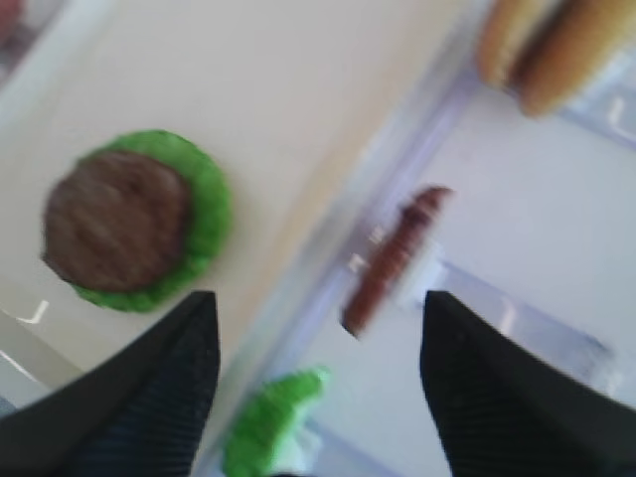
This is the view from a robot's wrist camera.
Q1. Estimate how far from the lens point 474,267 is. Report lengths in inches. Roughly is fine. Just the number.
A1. 11

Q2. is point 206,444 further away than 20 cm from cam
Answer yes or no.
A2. Yes.

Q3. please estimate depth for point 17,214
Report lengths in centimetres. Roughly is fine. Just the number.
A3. 35

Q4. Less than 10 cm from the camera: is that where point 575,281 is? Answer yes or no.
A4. No.

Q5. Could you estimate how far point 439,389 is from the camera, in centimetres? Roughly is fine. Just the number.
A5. 11

